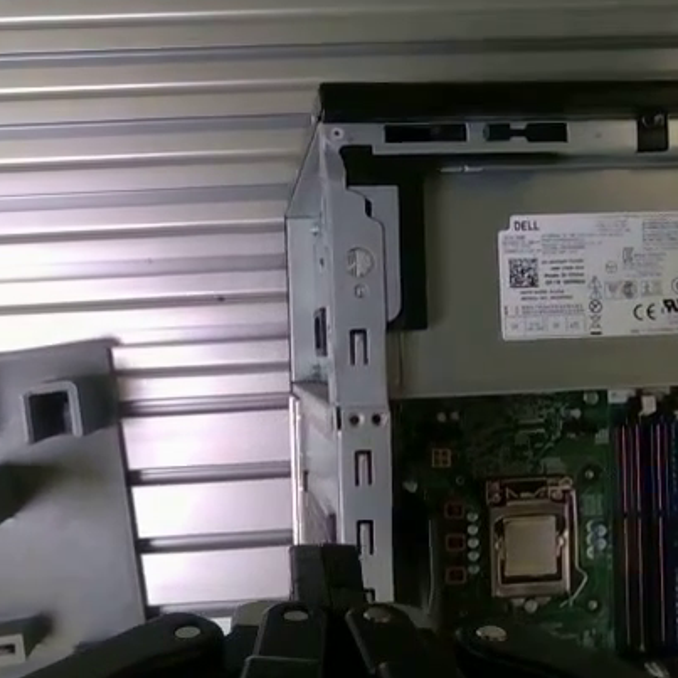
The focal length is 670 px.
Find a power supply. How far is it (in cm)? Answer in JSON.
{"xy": [571, 293], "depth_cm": 22.7}
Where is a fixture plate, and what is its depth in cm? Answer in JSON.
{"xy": [83, 529], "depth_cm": 37.2}
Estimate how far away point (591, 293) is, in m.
0.228
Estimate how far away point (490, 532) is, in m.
0.369
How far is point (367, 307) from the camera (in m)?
0.209
